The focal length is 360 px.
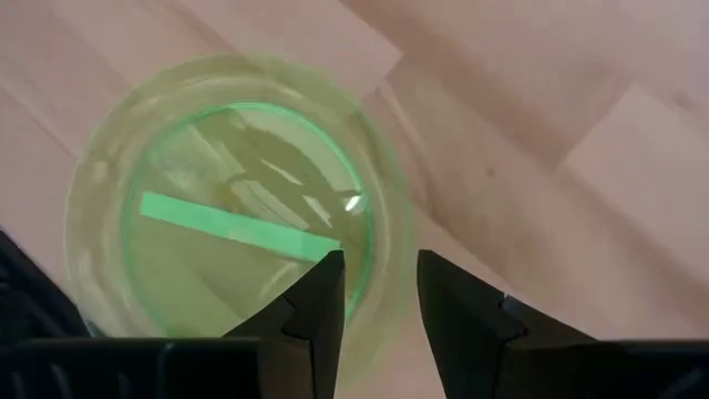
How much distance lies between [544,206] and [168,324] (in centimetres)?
17.9

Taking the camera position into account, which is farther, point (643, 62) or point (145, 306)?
point (145, 306)

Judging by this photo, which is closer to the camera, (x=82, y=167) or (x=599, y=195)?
(x=599, y=195)

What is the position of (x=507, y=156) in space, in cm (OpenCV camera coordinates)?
(6.4, -1.9, 14.7)

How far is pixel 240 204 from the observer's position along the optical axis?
0.166 metres

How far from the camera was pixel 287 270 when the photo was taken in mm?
163

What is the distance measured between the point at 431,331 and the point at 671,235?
0.115 metres

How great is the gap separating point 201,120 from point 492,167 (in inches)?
5.27

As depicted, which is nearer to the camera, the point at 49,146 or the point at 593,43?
the point at 593,43

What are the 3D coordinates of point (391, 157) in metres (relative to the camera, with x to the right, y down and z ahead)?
(0.017, -0.019, 0.155)

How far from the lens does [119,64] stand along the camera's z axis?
0.177m

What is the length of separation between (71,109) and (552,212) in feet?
0.767

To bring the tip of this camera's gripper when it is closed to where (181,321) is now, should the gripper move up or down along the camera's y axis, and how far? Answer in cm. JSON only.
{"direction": "down", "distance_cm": 3.9}

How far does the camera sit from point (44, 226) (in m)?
0.185

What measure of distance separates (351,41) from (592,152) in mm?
110

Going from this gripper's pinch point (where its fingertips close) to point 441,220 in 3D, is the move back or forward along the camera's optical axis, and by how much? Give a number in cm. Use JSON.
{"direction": "forward", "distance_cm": 4.3}

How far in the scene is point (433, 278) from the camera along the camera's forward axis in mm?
90

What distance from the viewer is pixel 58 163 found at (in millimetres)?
183

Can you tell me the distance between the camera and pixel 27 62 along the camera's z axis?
0.609 feet

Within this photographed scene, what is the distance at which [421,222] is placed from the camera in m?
0.153

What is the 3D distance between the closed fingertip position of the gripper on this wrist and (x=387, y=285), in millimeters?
50

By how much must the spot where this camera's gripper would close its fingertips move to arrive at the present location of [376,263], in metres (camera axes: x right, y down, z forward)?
(0.000, 0.008, 0.047)

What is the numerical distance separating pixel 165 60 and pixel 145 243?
90 millimetres

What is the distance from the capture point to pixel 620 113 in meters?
0.140

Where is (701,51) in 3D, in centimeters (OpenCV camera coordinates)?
(13.3, -5.7, 13.6)
